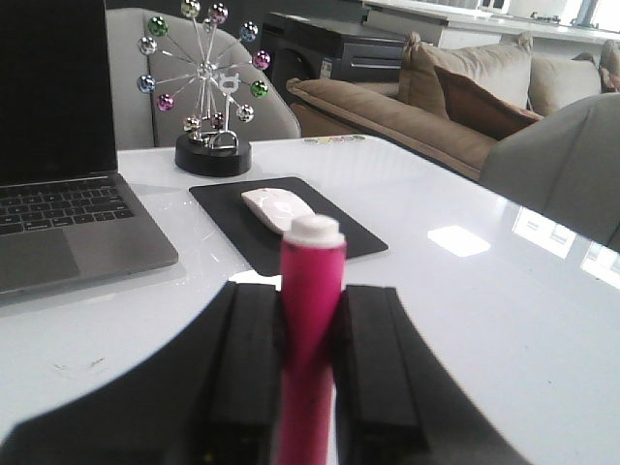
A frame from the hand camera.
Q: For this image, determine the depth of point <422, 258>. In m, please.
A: Looks like 0.533 m.
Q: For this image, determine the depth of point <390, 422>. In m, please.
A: Looks like 0.072 m.
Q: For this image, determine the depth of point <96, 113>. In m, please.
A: Looks like 0.555 m.
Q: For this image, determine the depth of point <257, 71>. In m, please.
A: Looks like 0.899 m.
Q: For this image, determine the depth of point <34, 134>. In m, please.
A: Looks like 0.526 m.
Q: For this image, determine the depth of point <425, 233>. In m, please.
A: Looks like 0.588 m.
